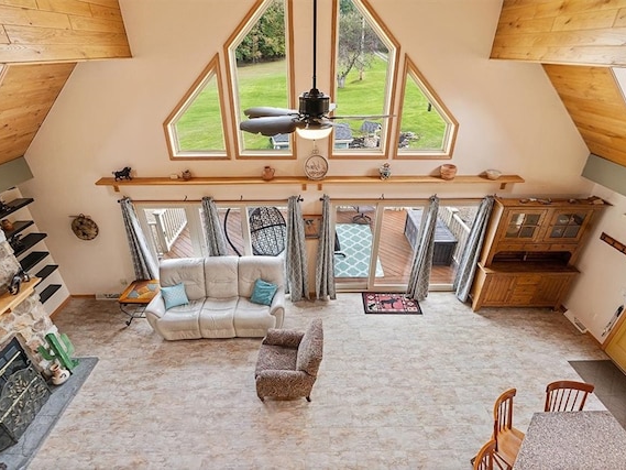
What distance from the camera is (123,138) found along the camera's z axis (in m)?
4.49

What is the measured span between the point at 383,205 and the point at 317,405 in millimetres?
2977

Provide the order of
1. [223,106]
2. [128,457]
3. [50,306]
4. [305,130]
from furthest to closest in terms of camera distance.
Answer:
1. [50,306]
2. [223,106]
3. [128,457]
4. [305,130]

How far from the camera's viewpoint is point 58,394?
13.3 feet

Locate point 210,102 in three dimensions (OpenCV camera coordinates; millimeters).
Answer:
(-1405, -1813, 4393)

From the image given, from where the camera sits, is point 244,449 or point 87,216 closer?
point 244,449

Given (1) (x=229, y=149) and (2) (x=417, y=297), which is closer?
(1) (x=229, y=149)

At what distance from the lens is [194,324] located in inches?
181

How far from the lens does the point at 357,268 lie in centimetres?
637

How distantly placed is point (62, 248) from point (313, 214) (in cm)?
419

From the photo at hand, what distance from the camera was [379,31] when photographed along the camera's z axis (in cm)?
399

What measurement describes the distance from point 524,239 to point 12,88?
6.70m

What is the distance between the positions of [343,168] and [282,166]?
0.92 m

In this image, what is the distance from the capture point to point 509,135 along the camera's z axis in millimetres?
4519

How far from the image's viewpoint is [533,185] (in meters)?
4.85

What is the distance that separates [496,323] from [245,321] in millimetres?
3927

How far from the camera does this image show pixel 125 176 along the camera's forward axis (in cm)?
464

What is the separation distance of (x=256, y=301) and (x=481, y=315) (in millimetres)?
3651

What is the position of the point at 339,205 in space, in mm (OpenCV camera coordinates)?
(413, -467, 5019)

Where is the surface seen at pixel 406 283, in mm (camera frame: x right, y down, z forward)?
(1684, 872, 5759)

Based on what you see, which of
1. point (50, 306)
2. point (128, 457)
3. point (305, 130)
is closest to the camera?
point (305, 130)

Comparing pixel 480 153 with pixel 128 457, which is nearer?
pixel 128 457

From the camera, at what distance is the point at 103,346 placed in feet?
15.5
